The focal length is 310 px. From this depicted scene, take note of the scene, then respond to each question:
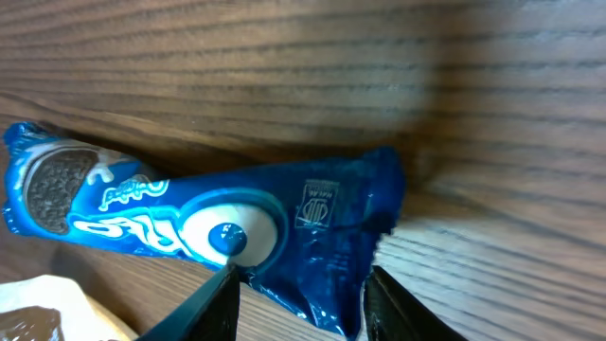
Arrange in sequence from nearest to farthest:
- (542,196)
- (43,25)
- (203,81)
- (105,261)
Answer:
(542,196) < (203,81) < (43,25) < (105,261)

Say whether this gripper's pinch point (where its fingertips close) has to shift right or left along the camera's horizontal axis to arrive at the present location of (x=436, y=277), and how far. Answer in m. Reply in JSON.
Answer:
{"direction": "right", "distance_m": 0.049}

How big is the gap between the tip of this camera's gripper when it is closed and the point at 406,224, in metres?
0.042

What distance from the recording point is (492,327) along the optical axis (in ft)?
0.355

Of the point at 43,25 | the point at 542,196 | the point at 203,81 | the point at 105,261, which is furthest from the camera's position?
the point at 105,261

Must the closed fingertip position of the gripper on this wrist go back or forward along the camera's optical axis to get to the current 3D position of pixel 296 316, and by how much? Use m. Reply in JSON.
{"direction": "forward", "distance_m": 0.050}

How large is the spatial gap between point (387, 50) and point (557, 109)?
0.153 ft

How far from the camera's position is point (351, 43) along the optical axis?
0.092m

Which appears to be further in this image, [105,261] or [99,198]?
[105,261]

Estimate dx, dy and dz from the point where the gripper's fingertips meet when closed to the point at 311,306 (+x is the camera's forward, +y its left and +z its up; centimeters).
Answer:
(-0.6, -0.4, -0.5)

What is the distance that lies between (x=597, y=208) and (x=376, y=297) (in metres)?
0.066

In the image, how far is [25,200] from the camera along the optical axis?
13.0cm

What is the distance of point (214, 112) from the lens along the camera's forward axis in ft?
0.398

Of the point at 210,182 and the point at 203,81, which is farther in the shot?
the point at 203,81

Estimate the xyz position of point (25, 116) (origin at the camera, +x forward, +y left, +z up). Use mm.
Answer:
(173, 156, 29)

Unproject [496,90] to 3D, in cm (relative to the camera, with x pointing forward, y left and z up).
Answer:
(8.3, -5.3, 2.1)

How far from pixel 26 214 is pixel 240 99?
0.108 metres

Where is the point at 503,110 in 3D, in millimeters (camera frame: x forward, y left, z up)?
(84, -56, 16)

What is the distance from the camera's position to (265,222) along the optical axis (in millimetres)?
86

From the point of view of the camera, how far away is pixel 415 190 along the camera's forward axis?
0.101 meters

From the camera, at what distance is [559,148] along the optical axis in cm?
8.2

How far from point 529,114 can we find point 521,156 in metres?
0.012

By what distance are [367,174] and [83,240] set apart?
113 millimetres

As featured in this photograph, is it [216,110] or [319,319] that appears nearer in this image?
[319,319]

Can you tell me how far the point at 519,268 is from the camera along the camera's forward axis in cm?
9.7

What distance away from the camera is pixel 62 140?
0.138 m

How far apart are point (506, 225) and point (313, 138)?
0.220 ft
